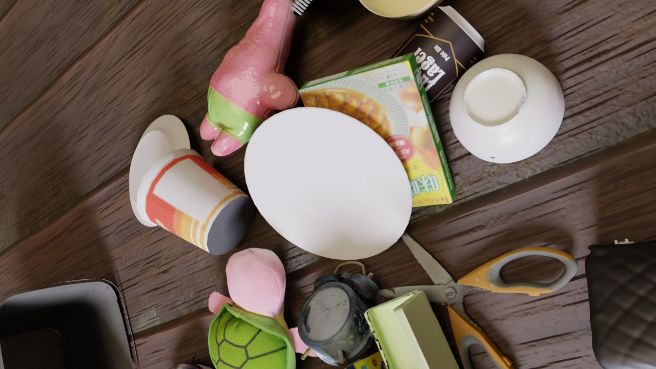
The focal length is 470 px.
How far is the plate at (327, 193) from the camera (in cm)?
55.5
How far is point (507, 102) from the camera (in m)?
0.45
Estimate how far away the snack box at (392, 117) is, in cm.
52.2
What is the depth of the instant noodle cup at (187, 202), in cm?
67.1
